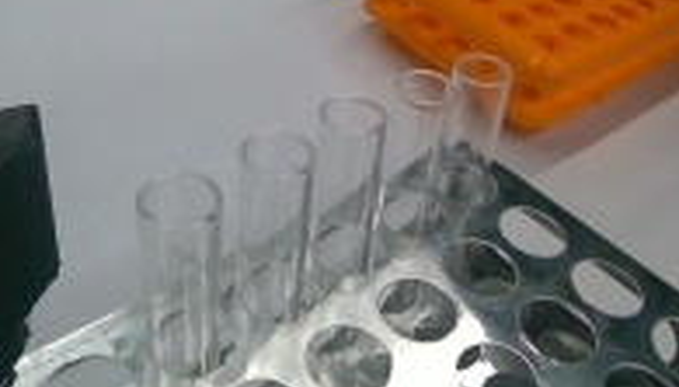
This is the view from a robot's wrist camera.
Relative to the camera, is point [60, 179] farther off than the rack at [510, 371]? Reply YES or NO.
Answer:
YES.
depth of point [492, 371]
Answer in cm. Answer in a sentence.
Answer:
From the viewpoint of this photo, point [492, 371] is 17.0 centimeters away.
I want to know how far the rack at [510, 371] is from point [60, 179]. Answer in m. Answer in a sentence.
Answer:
Between the rack at [510, 371] and point [60, 179], the distance is 0.193 meters.
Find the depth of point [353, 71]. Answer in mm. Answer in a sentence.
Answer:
From the viewpoint of this photo, point [353, 71] is 380 millimeters away.
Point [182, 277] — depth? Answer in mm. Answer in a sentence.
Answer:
Point [182, 277] lies at roughly 148 millimeters from the camera.
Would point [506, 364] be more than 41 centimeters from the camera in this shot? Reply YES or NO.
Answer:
NO.
